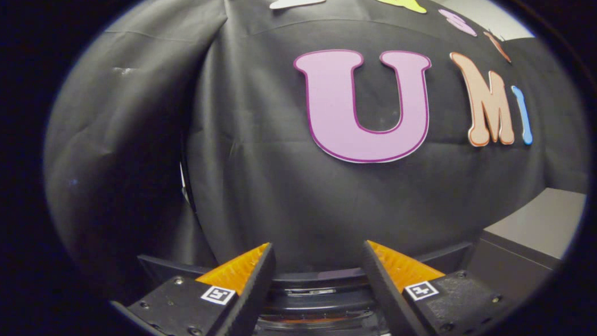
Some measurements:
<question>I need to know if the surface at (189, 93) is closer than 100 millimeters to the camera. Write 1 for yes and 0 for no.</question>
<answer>0</answer>
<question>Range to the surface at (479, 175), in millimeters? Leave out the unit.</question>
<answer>309</answer>
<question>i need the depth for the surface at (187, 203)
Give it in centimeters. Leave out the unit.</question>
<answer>31.3</answer>
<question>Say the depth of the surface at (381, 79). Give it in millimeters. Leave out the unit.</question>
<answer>323</answer>
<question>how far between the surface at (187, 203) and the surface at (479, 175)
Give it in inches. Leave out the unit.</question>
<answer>27.1</answer>
